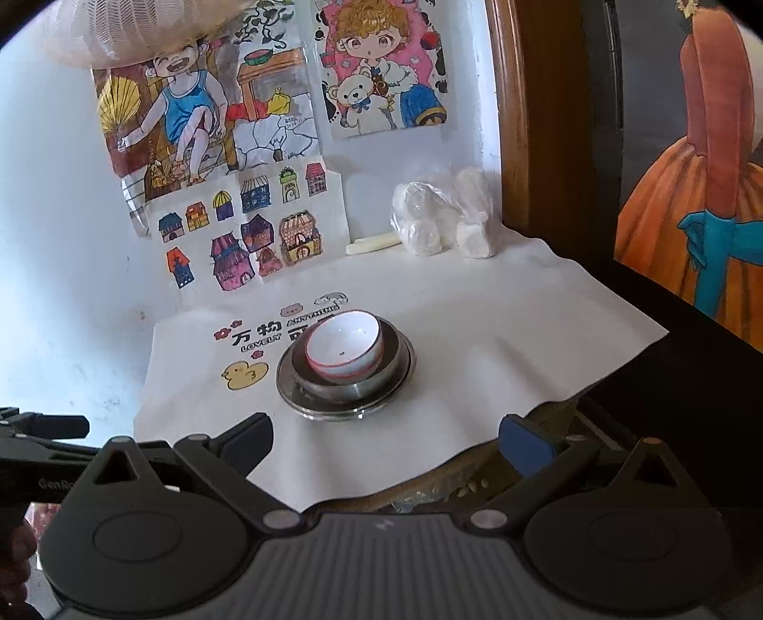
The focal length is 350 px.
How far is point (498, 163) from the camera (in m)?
0.696
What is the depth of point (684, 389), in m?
0.630
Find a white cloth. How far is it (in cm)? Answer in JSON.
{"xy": [510, 332], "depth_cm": 46.1}
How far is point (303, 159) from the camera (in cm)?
58.9
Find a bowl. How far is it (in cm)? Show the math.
Pixel: (345, 347)
Edges: (309, 365), (382, 332)
Span in the image = sqrt((382 - 309)**2 + (365 - 332)**2) = 80 px
True span ~ 8.7 cm
Distance from the camera = focal length * true span / span in the image = 350 * 8.7 / 80 = 38.1 cm
